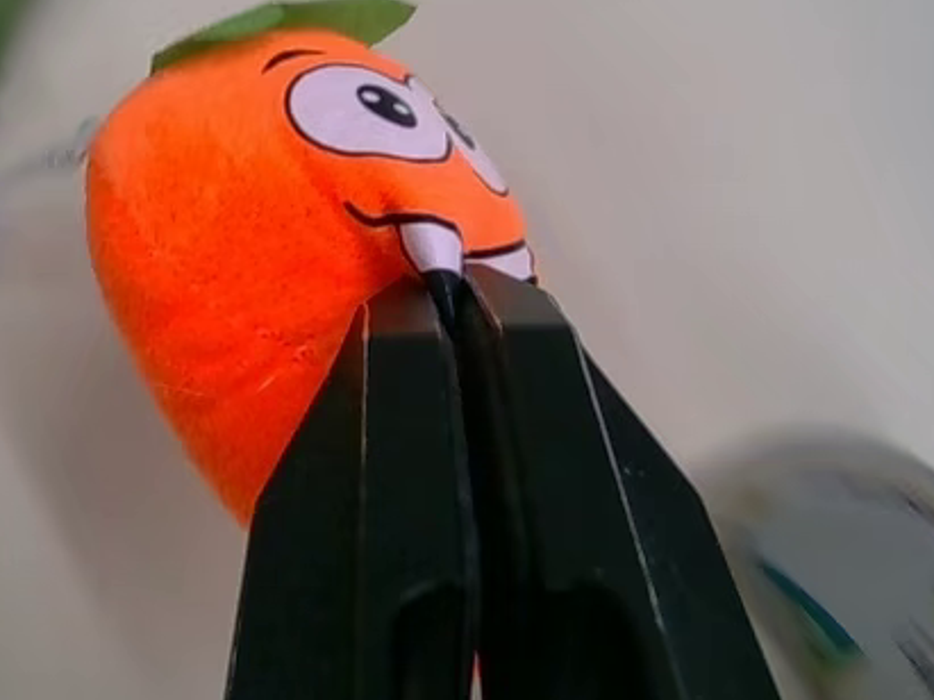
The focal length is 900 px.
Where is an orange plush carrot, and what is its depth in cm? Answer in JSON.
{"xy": [269, 237], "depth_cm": 10.6}
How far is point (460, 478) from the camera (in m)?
0.064
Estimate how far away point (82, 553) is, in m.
0.150
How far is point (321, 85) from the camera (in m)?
0.115
